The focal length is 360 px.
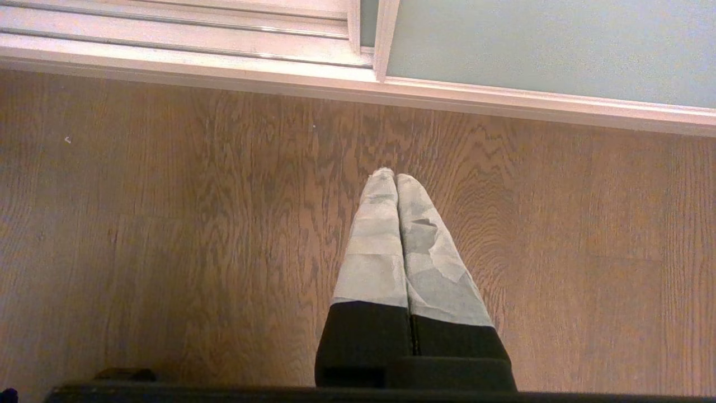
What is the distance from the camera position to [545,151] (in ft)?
1.963

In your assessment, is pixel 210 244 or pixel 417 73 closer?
pixel 417 73

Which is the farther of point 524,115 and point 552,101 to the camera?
point 524,115

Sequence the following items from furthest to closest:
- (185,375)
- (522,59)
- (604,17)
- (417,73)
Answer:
(185,375) → (417,73) → (522,59) → (604,17)

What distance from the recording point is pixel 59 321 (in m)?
0.558

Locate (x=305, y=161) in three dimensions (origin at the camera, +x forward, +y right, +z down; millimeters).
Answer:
(582, -87, -66)

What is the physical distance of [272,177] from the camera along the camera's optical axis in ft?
1.898

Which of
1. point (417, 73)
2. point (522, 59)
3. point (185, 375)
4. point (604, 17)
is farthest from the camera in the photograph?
point (185, 375)

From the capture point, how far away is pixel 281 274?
0.569 m

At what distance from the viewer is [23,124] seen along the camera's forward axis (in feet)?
1.890

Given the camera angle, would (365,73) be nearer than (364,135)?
Yes

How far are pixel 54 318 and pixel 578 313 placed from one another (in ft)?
2.744

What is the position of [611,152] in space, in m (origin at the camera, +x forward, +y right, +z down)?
(0.599, 0.424, -0.084)

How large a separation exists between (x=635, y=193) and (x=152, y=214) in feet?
2.605

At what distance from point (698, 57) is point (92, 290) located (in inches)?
34.68

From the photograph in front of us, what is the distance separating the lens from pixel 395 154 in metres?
0.591

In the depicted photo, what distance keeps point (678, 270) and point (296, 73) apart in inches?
27.45

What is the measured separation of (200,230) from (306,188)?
181 millimetres

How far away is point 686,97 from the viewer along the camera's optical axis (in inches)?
19.53

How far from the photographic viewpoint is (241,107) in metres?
0.583

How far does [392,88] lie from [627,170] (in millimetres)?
421

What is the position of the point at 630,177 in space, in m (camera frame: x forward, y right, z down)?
(0.598, 0.456, -0.042)

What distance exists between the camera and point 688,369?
58.0 cm
